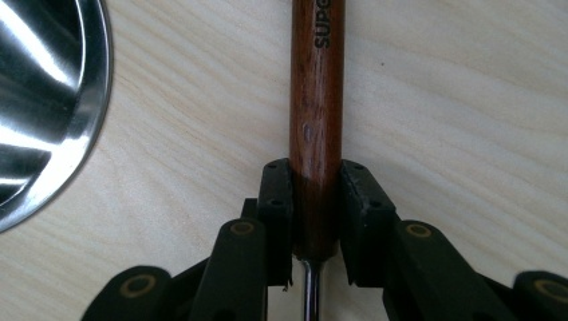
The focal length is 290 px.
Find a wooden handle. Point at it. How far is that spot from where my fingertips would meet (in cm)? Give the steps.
Where the fingertips would meet: pixel (306, 182), depth ≈ 11.2 cm
Wooden handle: pixel (318, 15), depth ≈ 7.9 cm
Forward = object depth - fingertip depth = 7.9 - 11.2 = -3.3 cm
Right of the fingertips ≈ 0.1 cm
Down from the fingertips ≈ -4.8 cm
Distance = √(forward² + right² + down²) = √((-3.3)² + 0.1² + (-4.8)²) = 5.8 cm
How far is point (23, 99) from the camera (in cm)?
10.5
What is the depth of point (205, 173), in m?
0.111
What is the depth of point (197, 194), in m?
0.112
